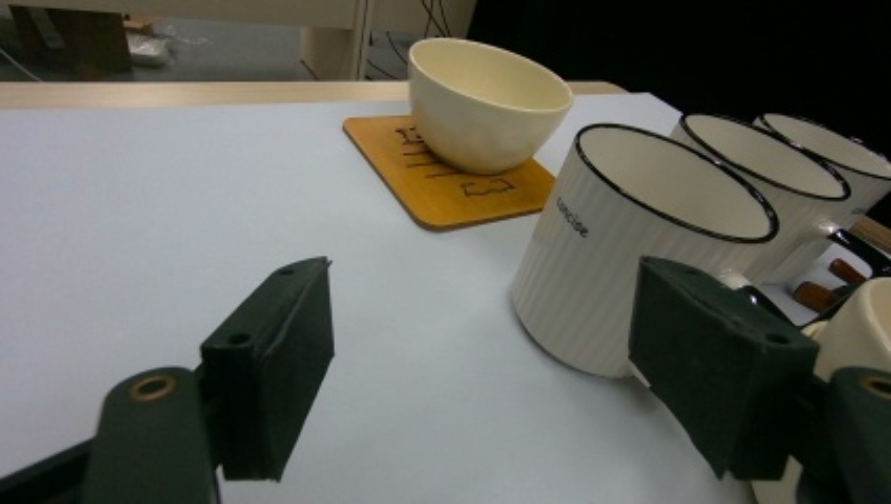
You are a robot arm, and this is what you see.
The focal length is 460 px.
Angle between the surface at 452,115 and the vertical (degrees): 14 degrees
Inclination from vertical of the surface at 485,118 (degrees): 13 degrees
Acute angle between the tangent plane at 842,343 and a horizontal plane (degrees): 82 degrees
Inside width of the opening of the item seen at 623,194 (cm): 8.3 cm
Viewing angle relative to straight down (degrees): 51 degrees
